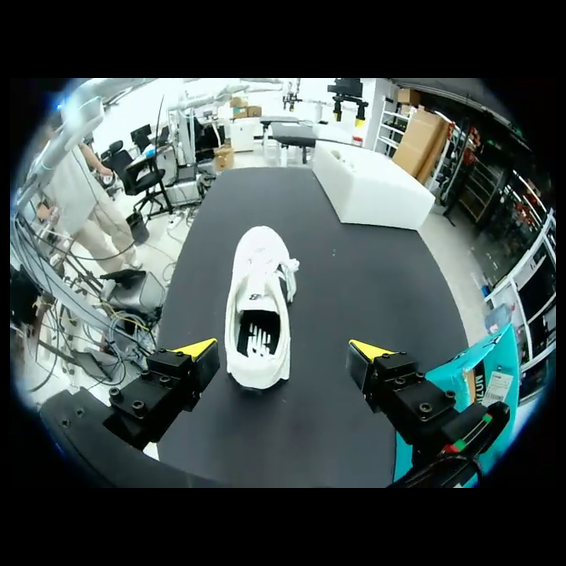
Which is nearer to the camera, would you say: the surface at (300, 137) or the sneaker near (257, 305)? The sneaker near (257, 305).
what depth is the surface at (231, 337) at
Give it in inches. 8 in.
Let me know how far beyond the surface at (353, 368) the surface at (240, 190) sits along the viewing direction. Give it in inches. 17 in.
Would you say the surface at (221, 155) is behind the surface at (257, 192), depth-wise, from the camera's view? Yes.
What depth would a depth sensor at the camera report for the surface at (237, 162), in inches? 97 in.
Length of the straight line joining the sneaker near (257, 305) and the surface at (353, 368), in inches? 5 in.
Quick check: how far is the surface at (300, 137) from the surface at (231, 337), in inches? 61 in.
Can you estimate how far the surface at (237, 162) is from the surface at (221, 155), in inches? 14 in.
